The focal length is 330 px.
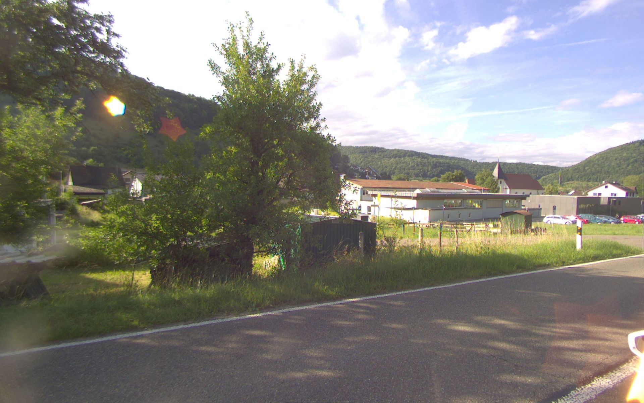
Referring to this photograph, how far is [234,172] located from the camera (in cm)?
665

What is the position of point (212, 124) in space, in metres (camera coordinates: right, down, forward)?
(-2.35, -1.60, 6.92)

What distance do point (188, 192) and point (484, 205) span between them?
70635 millimetres

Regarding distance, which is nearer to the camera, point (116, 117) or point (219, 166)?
point (219, 166)

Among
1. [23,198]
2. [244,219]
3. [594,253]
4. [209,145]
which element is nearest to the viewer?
[244,219]

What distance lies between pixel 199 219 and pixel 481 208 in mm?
69193

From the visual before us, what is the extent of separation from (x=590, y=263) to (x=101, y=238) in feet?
37.2

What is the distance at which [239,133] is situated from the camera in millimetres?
6798

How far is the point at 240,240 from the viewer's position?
22.7 feet

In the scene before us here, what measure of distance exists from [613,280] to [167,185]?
896 cm

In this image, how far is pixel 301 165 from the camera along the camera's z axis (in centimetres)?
776

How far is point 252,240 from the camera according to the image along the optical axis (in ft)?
19.0

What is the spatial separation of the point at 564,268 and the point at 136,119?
10.7 m

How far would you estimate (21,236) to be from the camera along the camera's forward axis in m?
7.91

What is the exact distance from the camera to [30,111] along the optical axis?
954 centimetres

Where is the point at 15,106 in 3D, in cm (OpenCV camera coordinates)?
(-875, -265, 936)

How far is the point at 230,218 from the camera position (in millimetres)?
7071

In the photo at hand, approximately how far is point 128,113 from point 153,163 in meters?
1.69

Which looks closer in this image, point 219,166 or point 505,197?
point 219,166

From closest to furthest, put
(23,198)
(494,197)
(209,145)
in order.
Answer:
(209,145) < (23,198) < (494,197)

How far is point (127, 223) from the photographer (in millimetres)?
6391

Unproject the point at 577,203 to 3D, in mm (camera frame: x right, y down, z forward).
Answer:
(60933, -194, 79684)

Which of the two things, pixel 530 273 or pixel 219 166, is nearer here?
pixel 219 166
